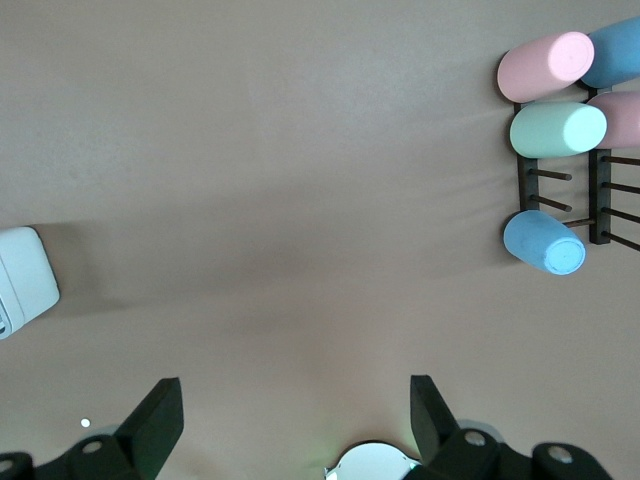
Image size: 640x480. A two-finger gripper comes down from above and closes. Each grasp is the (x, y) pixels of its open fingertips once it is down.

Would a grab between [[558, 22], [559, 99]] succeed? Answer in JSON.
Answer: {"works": true}

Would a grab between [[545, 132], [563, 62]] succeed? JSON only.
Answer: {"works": false, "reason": "finger_hits_object"}

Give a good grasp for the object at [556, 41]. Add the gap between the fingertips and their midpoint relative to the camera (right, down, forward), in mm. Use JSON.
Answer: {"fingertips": [[545, 27], [553, 99]], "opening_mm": 84, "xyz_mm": [278, -217, 468]}

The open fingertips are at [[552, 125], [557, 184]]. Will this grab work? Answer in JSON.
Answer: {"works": false, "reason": "finger_hits_object"}

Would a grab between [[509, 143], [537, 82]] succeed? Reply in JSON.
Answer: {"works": false, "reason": "misses"}

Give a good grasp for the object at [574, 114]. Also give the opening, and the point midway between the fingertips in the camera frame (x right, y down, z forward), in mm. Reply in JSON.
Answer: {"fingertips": [[552, 158], [581, 98]], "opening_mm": 78, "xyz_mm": [312, -144, 490]}

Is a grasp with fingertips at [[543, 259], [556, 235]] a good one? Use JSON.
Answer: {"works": false, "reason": "too_narrow"}

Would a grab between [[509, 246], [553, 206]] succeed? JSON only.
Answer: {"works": false, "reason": "misses"}

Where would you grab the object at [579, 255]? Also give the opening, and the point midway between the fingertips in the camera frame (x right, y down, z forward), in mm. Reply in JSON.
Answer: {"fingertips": [[546, 278], [557, 217]], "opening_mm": 88, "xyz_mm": [316, 10, 529]}

